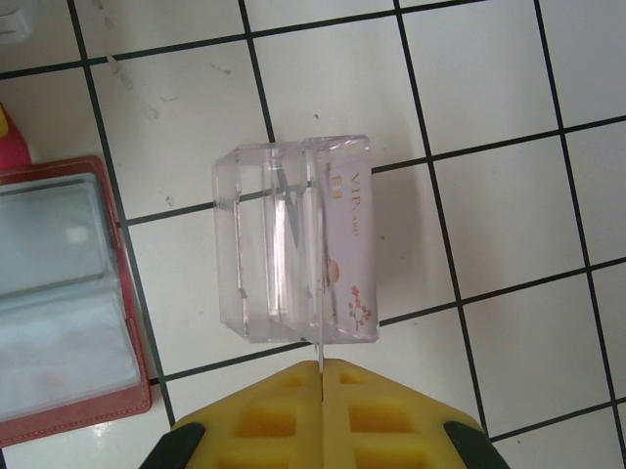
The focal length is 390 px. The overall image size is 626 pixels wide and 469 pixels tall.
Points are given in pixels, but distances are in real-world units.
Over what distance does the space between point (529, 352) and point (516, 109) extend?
0.556ft

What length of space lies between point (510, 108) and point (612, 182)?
94mm

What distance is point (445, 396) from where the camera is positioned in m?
0.27

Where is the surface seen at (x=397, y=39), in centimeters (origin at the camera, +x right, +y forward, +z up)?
(5.6, 25.4, 13.2)

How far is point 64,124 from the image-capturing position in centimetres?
23.0

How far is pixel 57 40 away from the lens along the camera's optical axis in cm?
22.9

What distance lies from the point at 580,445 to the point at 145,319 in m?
0.32

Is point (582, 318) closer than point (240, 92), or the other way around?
point (240, 92)

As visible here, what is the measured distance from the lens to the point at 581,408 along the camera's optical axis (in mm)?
275

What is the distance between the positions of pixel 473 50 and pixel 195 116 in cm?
19.1

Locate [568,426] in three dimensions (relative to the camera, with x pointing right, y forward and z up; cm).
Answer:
(18.4, 27.4, -13.5)

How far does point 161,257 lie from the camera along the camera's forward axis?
239 mm

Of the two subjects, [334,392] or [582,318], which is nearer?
[334,392]

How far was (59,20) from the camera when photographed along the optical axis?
0.23 m

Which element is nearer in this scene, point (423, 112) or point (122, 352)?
point (122, 352)

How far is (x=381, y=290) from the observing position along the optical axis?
0.840 feet

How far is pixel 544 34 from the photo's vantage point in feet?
0.88
